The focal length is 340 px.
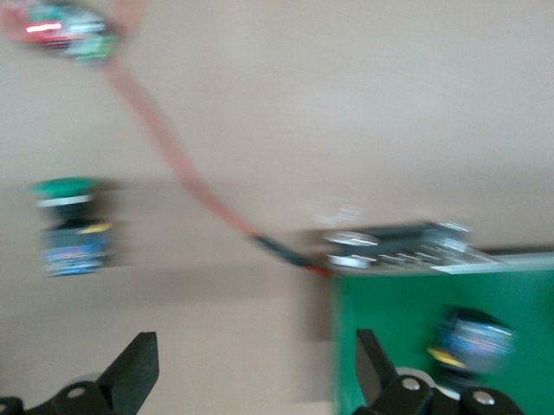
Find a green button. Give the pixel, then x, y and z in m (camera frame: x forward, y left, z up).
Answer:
[70, 225], at (0.270, 0.170, -0.011)

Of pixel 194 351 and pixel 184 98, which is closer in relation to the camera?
pixel 184 98

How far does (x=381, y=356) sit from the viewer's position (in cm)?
12.3

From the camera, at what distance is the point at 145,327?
31.9 centimetres

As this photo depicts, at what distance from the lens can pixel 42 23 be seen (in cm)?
25.1

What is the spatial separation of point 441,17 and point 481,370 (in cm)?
29.9

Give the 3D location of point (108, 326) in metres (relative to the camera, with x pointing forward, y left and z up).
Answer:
(0.316, 0.162, -0.109)

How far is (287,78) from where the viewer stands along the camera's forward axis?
0.934ft

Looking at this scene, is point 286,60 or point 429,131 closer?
point 286,60

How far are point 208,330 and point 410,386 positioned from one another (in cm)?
25.7

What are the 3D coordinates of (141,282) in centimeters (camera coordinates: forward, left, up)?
(31.0, 12.8, -6.6)

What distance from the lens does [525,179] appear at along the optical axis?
32.3 centimetres

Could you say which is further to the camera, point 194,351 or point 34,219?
point 194,351

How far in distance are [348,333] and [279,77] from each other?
0.719ft

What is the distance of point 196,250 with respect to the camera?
308 millimetres

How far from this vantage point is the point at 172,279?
1.024 feet

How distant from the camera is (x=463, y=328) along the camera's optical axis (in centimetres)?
26.4

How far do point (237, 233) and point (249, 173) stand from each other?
5.7 centimetres
